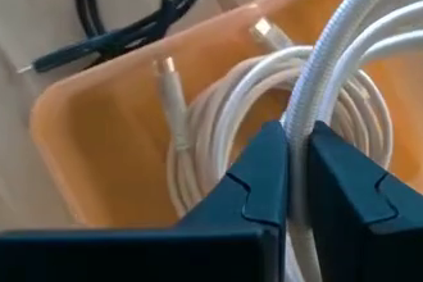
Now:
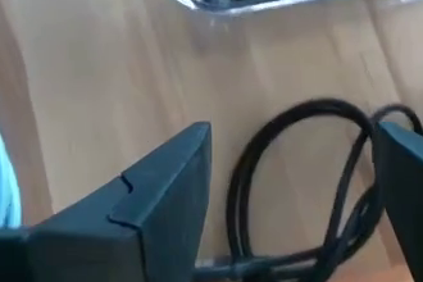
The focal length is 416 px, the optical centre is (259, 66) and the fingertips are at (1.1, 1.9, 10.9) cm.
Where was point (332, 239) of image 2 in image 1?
[166, 3]
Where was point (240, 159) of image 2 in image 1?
out of view
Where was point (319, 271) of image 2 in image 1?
[157, 29]
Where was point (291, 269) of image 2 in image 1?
[136, 34]
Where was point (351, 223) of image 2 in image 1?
out of view
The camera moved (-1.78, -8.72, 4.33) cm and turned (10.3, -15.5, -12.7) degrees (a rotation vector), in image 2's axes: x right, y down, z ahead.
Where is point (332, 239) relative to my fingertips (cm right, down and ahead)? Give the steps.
Same point in image 1: (166, 3)
Lens distortion: small
With the camera's turn undone = (166, 3) rotated by (-10.3, 15.5, 12.7) degrees = (287, 73)
Parallax in y = 73 − 239 = -166 px
Pixels from centre = 73 − 66 = 7 px
Depth = (focal length × move down − pixels from centre × move ahead) ÷ parallax = (416 × (-8.72) − 7 × 4.33) ÷ (-166) = (-3627.52 − 30.31) ÷ (-166) = -3657.83 ÷ (-166) = 22.0 cm
Right of the camera = (x − centre x) × depth ÷ focal length = (332 − 259) × 22.0 ÷ 416 = 3.9 cm
Down from the camera = (y − centre y) × depth ÷ focal length = (239 − 66) × 22.0 ÷ 416 = 9.1 cm
Offset = (right, down, depth) − fingertips = (3.9, 9.1, 22.0) − (1.1, 1.9, 10.9) = (2.8, 7.2, 11.1) cm
Would closing now pinch that exact spot? no
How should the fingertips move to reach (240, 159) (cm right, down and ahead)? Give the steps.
Same point in image 1: out of view, so can't triangulate
Estimated depth ≈ 25.0 cm
Right of the camera = (x − centre x) × depth ÷ focal length = (240 − 259) × 25.0 ÷ 416 = -1.1 cm
Down from the camera = (y − centre y) × depth ÷ focal length = (159 − 66) × 25.0 ÷ 416 = 5.6 cm
Offset = (right, down, depth) − fingertips = (-1.1, 5.6, 25.0) − (1.1, 1.9, 10.9) = (-2.2, 3.7, 14.1) cm
Would closing now pinch that exact spot? no
